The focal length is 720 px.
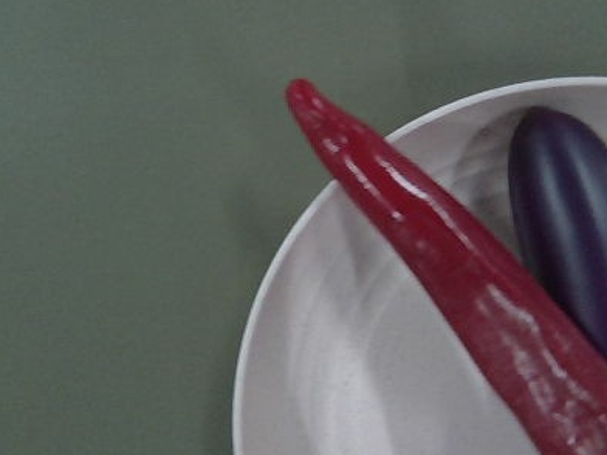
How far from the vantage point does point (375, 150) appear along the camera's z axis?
0.219 meters

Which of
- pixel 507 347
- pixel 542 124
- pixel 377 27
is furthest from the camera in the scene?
pixel 377 27

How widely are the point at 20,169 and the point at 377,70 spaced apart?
0.142m

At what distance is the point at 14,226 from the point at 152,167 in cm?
5.9

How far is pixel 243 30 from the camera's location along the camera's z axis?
0.886 feet

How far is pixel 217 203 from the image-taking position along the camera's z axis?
271 mm

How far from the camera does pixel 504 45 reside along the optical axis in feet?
0.841

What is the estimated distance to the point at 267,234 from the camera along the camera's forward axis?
0.880 feet

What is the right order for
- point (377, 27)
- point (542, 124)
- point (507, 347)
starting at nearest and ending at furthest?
point (507, 347) → point (542, 124) → point (377, 27)

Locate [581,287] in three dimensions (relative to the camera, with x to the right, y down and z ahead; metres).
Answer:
(0.082, 0.018, 0.211)

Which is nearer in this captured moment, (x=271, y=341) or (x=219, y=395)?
(x=271, y=341)

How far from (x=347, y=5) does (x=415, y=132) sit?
0.214 ft

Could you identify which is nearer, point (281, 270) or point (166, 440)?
point (281, 270)

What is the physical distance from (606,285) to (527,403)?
42 mm

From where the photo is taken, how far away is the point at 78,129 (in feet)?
0.916

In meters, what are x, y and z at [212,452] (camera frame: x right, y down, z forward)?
(-0.034, 0.084, 0.268)

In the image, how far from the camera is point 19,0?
0.931ft

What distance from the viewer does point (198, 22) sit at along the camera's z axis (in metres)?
0.273

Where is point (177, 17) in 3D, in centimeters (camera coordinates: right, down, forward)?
(-4.8, -7.9, 27.4)

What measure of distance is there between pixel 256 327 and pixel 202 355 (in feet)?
0.144

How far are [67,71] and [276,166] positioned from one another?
0.090 m

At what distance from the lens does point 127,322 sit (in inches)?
10.80

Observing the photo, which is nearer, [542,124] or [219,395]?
[542,124]
